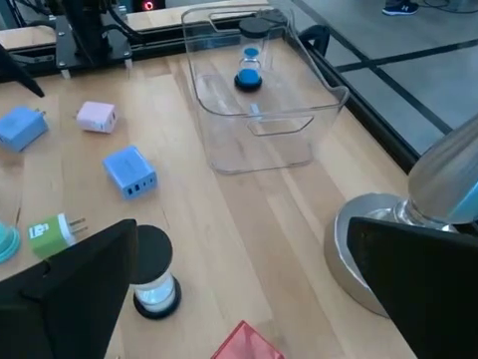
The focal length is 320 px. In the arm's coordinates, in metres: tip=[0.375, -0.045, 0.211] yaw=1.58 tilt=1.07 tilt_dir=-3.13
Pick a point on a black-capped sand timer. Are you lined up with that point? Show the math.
Black-capped sand timer: at (152, 271)
Spot straight below the gripper: below the picture
Gap right in the picture ≈ -0.058 m
Gap up in the picture ≈ 0.045 m
Picture right, in the arm's axes = (cos(yaw), sin(yaw)) = (cos(1.58), sin(1.58)) = (-0.009, 1.000)
Picture up, in the arm's axes = (-sin(yaw), cos(yaw)) = (-1.000, -0.009)
Move = gap right × picture right + gap up × picture up = -0.058 × (-0.009, 1.000) + 0.045 × (-1.000, -0.009) = (-0.044, -0.058) m
Goal = tip + move = (0.375, -0.045) + (-0.044, -0.058) = (0.331, -0.103) m
Distance to move = √((-0.044)² + (-0.058)²) = 0.073 m
Lined up (within 0.02 m)? 0.073 ≥ 0.02, so no
